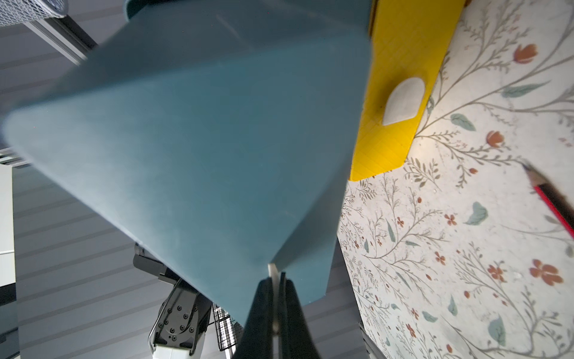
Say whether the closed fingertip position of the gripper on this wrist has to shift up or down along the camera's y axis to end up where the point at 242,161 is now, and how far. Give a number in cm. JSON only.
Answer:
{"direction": "up", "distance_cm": 5.4}

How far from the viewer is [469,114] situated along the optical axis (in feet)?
0.538

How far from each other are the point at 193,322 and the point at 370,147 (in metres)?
0.319

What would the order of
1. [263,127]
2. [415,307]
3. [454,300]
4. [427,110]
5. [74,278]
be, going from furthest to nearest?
[74,278], [415,307], [454,300], [427,110], [263,127]

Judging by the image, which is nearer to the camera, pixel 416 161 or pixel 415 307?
pixel 416 161

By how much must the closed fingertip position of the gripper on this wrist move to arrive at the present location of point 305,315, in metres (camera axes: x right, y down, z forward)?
(0.081, 0.338, 0.506)

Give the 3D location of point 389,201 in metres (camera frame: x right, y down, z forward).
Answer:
(0.166, 0.036, 0.301)

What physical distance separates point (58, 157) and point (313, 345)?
0.081m

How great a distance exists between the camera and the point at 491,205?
0.539 feet

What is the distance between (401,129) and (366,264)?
1.074 ft

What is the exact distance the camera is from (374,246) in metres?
0.379

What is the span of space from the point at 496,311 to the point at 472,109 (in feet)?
0.561

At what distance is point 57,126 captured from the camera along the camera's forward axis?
0.140 ft

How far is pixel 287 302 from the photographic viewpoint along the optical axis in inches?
3.03

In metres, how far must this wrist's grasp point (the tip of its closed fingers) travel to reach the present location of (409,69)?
0.184

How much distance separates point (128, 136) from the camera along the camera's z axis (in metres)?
0.046

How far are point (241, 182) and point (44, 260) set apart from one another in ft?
2.901

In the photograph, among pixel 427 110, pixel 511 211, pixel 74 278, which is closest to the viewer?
pixel 511 211

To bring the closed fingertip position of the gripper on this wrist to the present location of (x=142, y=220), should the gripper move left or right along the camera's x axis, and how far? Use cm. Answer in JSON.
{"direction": "left", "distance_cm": 4.3}

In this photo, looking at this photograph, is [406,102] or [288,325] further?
[406,102]

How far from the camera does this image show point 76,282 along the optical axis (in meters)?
0.583

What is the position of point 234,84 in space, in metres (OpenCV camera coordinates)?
(-0.010, -0.019, 0.044)

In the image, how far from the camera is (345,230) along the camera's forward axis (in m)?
0.511

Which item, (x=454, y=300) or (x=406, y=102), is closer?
(x=406, y=102)

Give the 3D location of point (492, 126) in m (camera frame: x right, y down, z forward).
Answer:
(0.161, -0.035, 0.150)

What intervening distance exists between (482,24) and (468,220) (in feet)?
0.487

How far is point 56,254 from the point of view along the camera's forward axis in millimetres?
592
